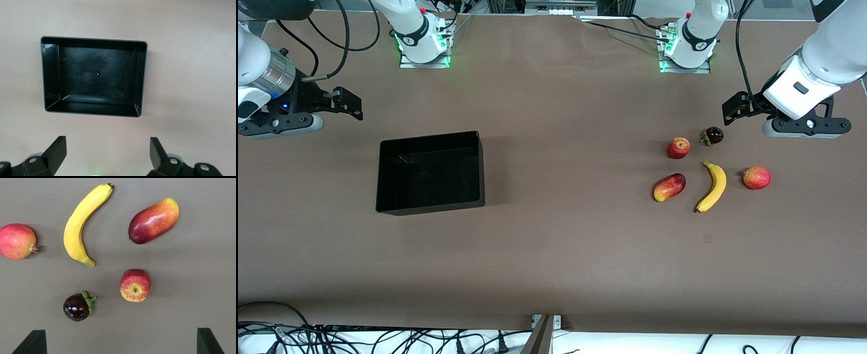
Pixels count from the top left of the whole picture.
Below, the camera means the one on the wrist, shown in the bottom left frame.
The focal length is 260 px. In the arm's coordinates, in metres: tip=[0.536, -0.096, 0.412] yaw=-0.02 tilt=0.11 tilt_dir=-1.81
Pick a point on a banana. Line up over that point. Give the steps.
Banana: at (83, 223)
Where the gripper would land: (138, 234)
Error right in the image ≈ -0.118 m
Error up in the image ≈ 0.022 m
Image right, in the arm's axes = (cos(yaw), sin(yaw)) = (cos(-0.02), sin(-0.02)) = (1.000, -0.020)
Image up, in the arm's axes = (-sin(yaw), cos(yaw)) = (0.020, 1.000)
Move = error right * image right + error up * image up = -0.118 * (1.000, -0.020) + 0.022 * (0.020, 1.000) = (-0.118, 0.024) m
Goal = tip + move = (0.536, -0.096) + (-0.118, 0.024) = (0.418, -0.072) m
Distance to move = sqrt((-0.118)^2 + 0.024^2) = 0.120 m
Lined up already (within 0.02 m)? 0.120 >= 0.02, so no
